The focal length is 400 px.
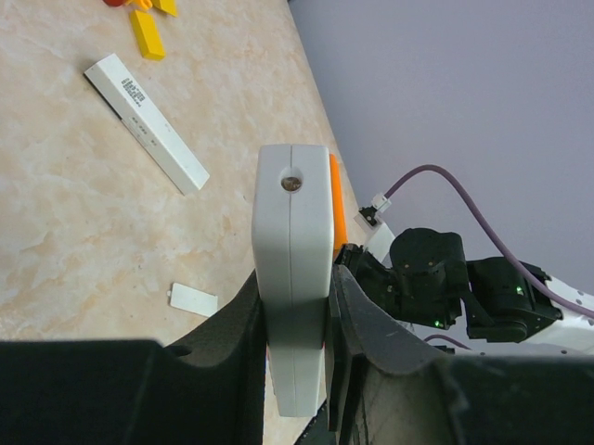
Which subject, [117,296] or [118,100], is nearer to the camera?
[117,296]

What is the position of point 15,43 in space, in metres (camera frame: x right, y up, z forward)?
(-0.231, 0.147, 0.329)

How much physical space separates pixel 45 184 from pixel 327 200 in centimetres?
30.2

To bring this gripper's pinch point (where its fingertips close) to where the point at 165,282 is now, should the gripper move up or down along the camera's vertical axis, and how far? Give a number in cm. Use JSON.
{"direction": "down", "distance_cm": 3.9}

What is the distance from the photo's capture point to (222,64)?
57.4 cm

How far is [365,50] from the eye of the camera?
841 millimetres

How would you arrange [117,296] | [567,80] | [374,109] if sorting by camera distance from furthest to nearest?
1. [374,109]
2. [567,80]
3. [117,296]

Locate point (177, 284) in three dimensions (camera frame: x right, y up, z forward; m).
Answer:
(-0.118, -0.061, 0.398)

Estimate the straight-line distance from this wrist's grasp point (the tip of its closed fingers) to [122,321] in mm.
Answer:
253

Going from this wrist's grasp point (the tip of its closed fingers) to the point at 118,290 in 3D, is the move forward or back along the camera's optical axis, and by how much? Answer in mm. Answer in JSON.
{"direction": "forward", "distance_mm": 197}

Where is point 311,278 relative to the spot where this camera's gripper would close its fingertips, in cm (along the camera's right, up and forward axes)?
(0.2, 0.5, -4.5)

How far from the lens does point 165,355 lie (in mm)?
34

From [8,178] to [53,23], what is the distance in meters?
0.162

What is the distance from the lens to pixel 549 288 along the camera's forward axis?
0.399m

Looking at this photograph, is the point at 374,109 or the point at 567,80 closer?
the point at 567,80

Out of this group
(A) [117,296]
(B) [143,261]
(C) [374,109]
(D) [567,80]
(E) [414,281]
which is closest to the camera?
(A) [117,296]

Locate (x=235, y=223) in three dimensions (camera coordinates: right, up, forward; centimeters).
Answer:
(-7.7, -0.2, 50.2)

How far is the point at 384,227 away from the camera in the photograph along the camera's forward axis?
508mm

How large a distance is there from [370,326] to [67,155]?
0.337 m

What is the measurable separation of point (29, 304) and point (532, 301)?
1.433ft

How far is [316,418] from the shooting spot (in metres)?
0.525

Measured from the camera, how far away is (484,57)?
74.2 cm

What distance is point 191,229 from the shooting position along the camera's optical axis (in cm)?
43.8

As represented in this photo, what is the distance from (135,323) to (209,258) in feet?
0.384

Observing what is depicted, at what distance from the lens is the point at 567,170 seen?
71.4 cm

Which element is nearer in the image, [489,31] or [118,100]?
[118,100]

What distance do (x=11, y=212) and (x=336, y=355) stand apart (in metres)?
0.295
